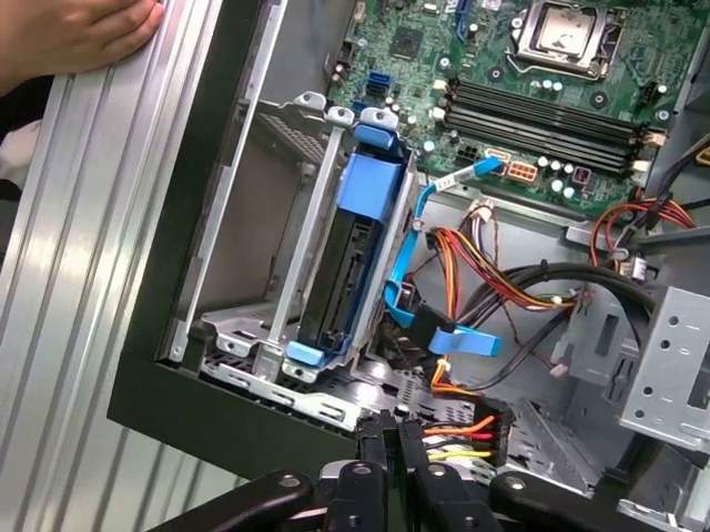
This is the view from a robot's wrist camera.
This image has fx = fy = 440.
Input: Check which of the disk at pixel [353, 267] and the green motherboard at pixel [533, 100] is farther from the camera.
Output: green motherboard
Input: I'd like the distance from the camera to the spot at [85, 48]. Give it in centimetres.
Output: 38.5
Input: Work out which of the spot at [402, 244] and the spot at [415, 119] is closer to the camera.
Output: spot at [402, 244]
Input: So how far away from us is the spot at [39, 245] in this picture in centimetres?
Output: 41.7
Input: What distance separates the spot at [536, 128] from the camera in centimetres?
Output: 31.8
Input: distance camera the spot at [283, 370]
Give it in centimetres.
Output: 20.9
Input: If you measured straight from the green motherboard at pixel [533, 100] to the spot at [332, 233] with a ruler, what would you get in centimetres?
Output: 20.6
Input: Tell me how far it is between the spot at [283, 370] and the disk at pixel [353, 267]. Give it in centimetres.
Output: 5.9
